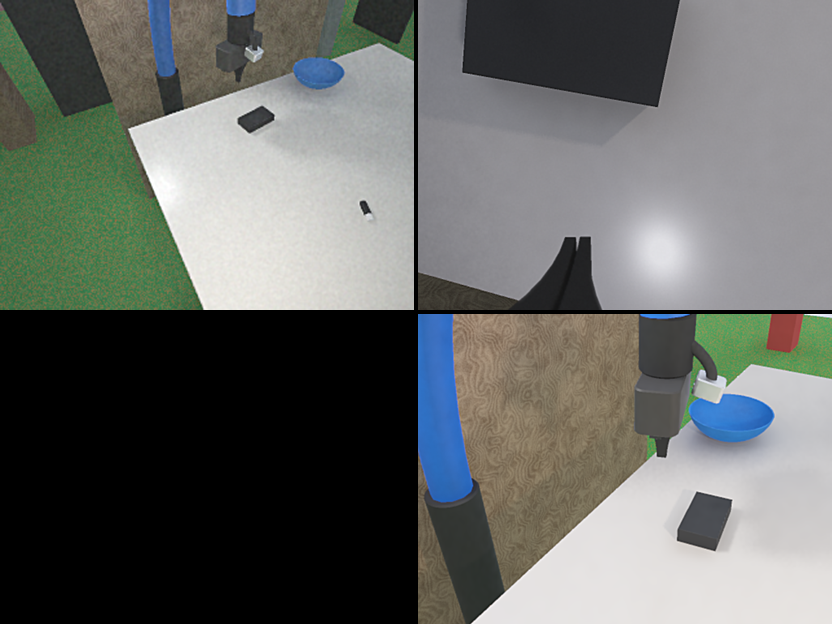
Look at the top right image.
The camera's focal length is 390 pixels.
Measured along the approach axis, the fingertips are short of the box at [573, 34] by 0.099 meters.
